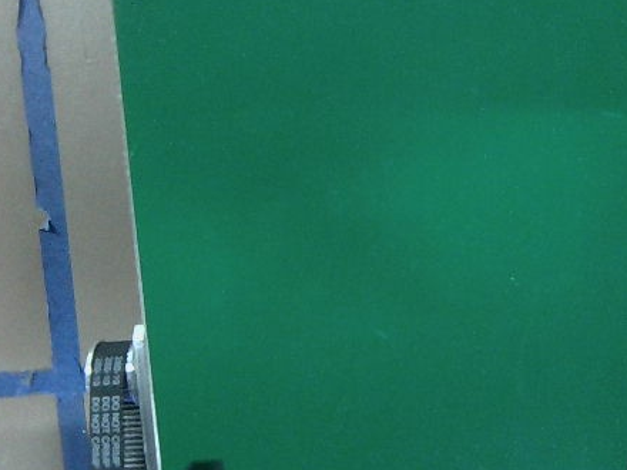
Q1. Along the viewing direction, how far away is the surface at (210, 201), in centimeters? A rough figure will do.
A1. 17

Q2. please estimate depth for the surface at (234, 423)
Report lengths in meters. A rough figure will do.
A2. 0.18

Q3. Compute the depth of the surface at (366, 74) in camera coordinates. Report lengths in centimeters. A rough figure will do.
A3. 16

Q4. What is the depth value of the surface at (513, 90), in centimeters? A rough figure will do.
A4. 16

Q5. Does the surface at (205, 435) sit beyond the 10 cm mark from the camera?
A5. yes

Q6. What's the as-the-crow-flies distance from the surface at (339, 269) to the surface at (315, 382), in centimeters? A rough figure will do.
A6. 3

